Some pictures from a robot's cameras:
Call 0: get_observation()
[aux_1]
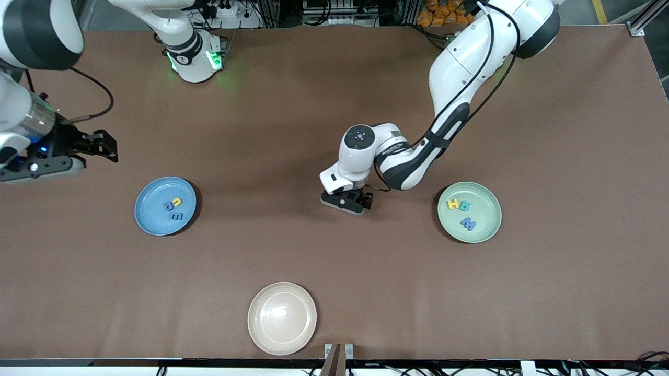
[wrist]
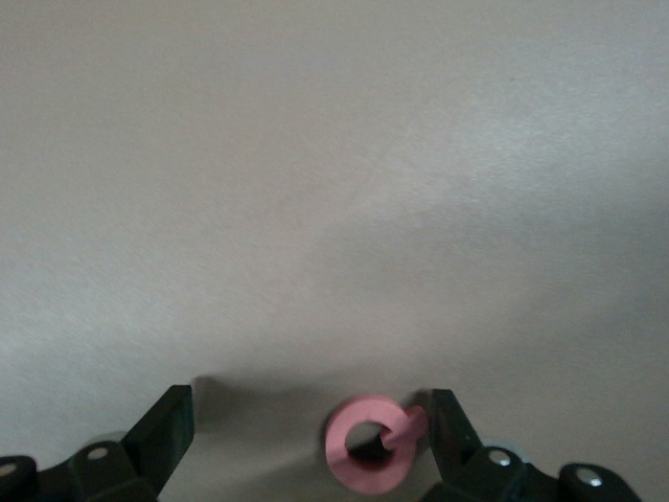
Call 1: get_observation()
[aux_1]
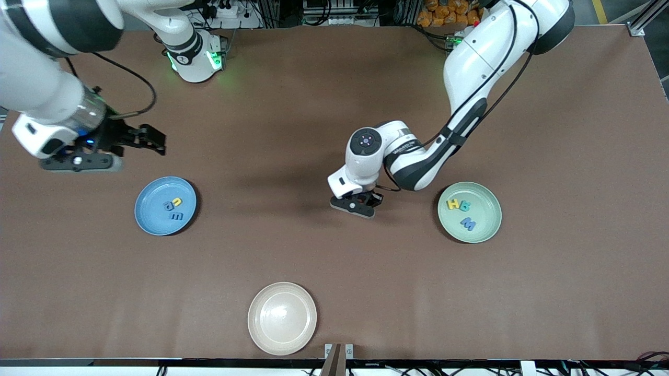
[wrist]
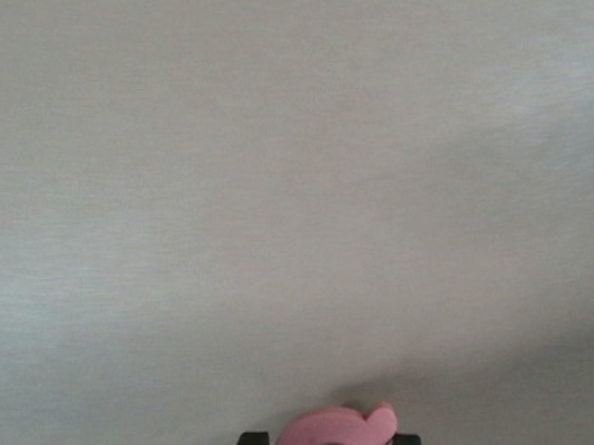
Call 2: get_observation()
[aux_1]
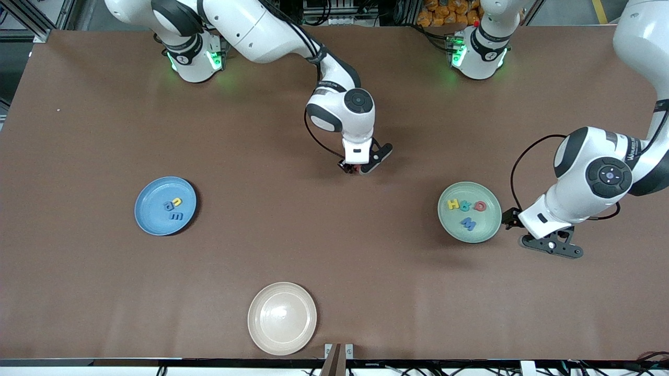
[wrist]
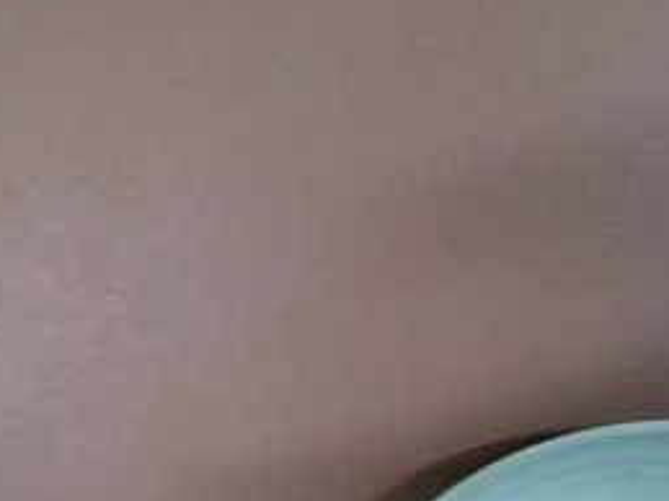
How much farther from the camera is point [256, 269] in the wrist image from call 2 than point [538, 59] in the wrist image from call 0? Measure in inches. 5.8 inches
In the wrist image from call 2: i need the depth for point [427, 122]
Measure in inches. 12.1 inches
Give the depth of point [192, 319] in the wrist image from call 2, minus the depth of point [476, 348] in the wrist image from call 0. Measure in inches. 6.1 inches
